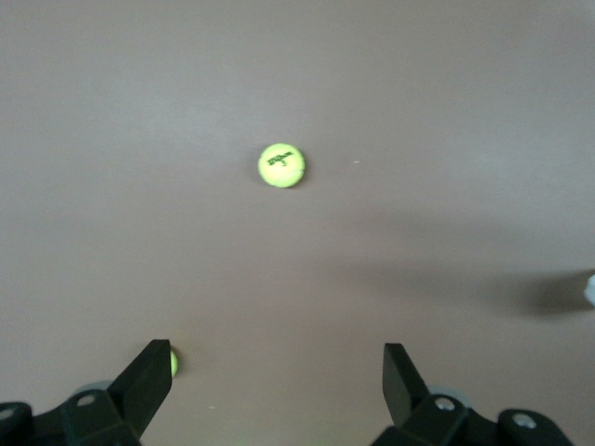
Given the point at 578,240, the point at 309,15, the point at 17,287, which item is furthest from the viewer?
the point at 17,287

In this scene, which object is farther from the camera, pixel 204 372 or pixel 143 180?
pixel 204 372

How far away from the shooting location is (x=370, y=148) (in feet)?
1.955

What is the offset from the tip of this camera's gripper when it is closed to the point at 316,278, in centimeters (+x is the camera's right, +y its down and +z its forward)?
(3.9, 2.8, 47.0)

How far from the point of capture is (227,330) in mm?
656

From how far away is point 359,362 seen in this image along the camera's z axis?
656mm

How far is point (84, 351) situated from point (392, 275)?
23.29 inches

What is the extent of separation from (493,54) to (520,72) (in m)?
0.053

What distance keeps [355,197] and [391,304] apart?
0.201 metres

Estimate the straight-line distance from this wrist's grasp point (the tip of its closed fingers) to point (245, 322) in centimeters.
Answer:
50.9

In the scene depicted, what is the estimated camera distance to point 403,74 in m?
0.575

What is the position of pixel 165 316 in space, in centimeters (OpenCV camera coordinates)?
(-24.8, 16.4, 65.7)

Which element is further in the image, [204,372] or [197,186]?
[204,372]

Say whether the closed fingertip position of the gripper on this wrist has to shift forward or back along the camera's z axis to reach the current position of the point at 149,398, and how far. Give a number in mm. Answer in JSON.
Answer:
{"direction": "back", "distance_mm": 32}

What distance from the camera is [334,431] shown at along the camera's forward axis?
2.230ft

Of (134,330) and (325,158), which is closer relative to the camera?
(325,158)

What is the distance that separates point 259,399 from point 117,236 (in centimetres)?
39.7

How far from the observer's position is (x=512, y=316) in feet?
2.070

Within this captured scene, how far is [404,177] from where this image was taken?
0.601 m

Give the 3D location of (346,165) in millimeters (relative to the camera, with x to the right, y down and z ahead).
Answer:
(76, -102, 602)

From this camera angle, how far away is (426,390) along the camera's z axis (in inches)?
4.65

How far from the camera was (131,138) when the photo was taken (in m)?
0.609

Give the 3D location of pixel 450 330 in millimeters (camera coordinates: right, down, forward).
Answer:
(267, 184, 639)

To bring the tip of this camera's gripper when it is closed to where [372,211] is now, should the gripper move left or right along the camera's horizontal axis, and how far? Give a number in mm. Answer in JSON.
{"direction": "right", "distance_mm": 132}

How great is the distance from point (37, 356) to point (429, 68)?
2.865ft

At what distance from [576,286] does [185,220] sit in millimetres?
689

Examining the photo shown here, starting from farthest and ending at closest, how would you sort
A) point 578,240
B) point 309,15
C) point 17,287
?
point 17,287
point 578,240
point 309,15
